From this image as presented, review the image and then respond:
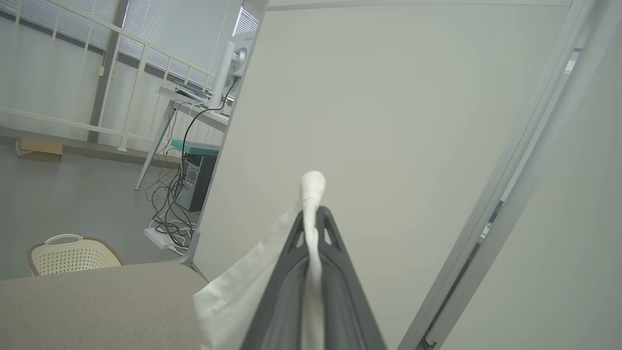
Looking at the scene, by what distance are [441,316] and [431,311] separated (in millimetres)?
22

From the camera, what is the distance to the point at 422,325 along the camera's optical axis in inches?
20.78

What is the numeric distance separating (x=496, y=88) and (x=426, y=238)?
33.2 cm

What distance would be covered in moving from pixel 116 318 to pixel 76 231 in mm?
1008

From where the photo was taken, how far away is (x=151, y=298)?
0.523 metres

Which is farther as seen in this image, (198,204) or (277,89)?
(198,204)

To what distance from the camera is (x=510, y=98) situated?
1.449ft

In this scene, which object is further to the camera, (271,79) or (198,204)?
(198,204)

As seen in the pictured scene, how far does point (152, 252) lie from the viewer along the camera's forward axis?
1.262m

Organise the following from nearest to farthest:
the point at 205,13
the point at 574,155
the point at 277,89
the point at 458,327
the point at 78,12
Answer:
the point at 574,155 → the point at 458,327 → the point at 277,89 → the point at 78,12 → the point at 205,13

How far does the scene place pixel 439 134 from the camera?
1.692 feet

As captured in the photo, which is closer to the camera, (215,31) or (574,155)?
(574,155)

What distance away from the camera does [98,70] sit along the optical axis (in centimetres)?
164.6

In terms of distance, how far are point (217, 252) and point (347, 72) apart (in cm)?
81.9

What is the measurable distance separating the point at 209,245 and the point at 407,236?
0.810 meters

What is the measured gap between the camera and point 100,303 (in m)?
0.456

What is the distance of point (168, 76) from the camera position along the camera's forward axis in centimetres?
191.0

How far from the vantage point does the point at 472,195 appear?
47.8 cm

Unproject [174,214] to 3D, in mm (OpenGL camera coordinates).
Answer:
(-876, -130, -1527)

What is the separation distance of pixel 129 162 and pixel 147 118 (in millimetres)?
390

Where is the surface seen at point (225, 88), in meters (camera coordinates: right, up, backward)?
(-0.425, 0.525, -1.179)

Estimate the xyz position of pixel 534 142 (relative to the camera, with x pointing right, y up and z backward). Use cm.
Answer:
(40.5, 9.4, -41.9)

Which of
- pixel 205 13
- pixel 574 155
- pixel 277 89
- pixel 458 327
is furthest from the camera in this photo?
pixel 205 13
